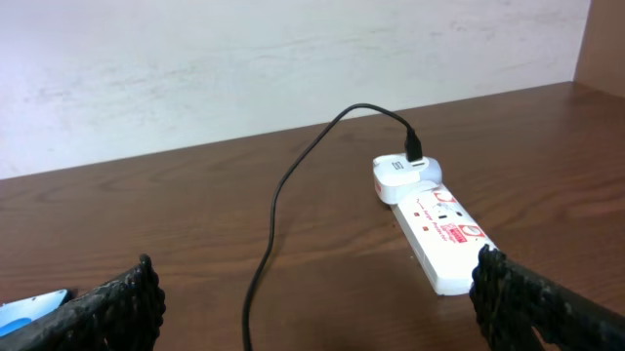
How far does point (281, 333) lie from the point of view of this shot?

26.3 cm

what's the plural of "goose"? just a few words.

it's "geese"

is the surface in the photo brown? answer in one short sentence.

yes, the surface is brown.

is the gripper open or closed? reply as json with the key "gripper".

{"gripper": "open"}

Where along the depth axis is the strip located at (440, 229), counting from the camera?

29.8 cm

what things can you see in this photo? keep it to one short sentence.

a white power strip with a white plug in it, a black cable, a brown wooden surface, a pale wall, part of a blue and white object, and two dark gripper fingers.

